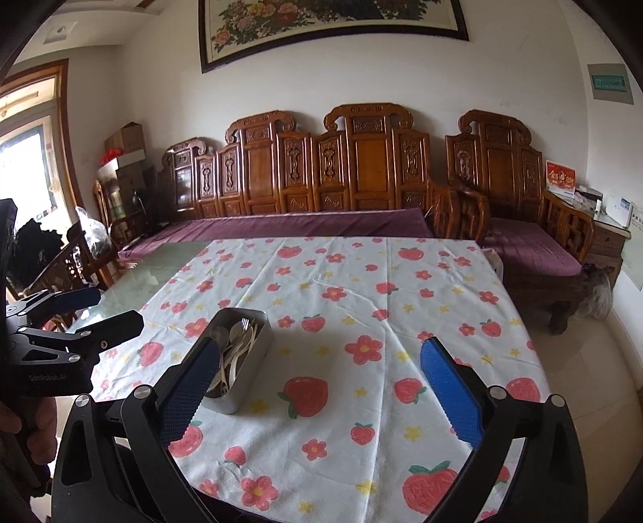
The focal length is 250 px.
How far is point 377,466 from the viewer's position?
25.0 cm

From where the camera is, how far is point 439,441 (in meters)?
0.262

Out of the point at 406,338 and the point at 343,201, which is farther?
the point at 343,201

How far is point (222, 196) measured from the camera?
63.79 inches

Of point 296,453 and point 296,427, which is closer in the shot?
point 296,453

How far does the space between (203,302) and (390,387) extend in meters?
0.509

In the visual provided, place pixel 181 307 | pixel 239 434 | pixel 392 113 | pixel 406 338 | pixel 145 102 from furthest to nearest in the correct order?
pixel 145 102 → pixel 392 113 → pixel 181 307 → pixel 406 338 → pixel 239 434

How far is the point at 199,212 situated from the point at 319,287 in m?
1.511

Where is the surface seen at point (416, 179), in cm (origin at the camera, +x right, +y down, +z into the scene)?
(55.0, -52.8, 127.7)

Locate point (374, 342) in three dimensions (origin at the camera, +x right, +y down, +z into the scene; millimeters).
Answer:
(103, 135, 450)

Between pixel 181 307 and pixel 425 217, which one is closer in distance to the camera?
pixel 181 307

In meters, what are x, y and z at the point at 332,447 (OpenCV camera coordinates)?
(0.017, 0.248, 0.285)

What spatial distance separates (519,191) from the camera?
3.570 ft

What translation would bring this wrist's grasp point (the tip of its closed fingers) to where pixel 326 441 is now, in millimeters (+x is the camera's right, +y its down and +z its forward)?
(7, 207, 166)

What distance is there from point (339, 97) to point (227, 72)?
0.843m

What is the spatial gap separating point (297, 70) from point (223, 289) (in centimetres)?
141.2

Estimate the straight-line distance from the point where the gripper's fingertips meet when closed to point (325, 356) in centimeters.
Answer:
32.9

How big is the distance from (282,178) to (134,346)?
1.287 m

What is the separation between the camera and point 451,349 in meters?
0.403

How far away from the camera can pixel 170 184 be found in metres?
1.708

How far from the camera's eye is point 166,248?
1005 millimetres

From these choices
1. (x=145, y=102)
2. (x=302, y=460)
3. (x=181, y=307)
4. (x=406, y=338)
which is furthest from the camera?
(x=145, y=102)

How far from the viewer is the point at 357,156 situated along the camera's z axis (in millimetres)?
1323

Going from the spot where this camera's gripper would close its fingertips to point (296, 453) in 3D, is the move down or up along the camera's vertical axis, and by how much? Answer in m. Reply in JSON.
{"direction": "down", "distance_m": 0.221}

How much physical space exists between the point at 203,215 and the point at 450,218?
165.5 centimetres

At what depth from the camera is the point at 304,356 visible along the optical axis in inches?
17.37

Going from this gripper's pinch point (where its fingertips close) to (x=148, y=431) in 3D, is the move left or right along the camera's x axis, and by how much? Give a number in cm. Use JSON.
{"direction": "left", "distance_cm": 5.2}
